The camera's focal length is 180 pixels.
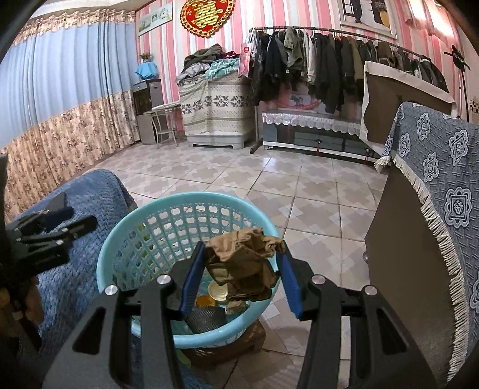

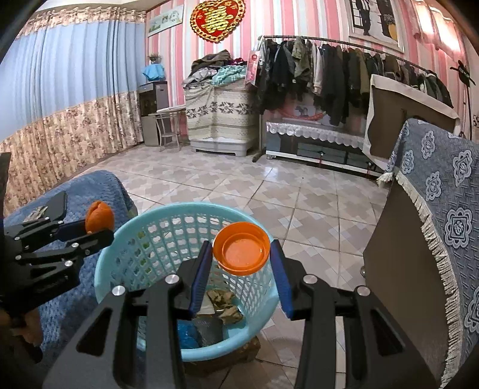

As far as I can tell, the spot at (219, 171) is 1.7 m from the camera.
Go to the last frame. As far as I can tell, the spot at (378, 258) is 0.5 m from the camera.
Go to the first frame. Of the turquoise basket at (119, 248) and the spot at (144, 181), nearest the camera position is the turquoise basket at (119, 248).
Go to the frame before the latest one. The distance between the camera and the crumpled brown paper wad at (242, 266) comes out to 0.1 m.
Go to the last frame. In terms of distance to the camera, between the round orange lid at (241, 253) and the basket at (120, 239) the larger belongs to the basket.
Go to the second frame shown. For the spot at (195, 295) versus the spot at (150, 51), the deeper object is the spot at (150, 51).
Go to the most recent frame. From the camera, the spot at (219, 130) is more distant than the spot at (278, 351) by 1.5 m.
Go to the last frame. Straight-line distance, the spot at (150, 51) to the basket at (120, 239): 3.4 m.
